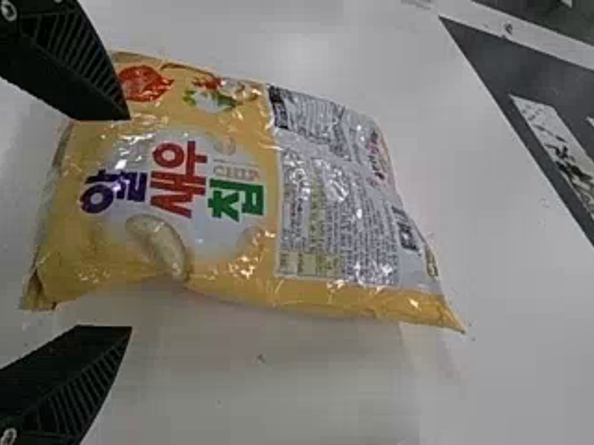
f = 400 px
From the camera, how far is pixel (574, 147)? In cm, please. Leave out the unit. 250.7
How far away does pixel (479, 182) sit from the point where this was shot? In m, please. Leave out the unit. 0.421
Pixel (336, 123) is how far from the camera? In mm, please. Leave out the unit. 299
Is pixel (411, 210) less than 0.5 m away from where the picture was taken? Yes
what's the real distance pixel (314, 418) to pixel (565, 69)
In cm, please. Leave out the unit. 404.0
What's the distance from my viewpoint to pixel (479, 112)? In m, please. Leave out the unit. 0.516
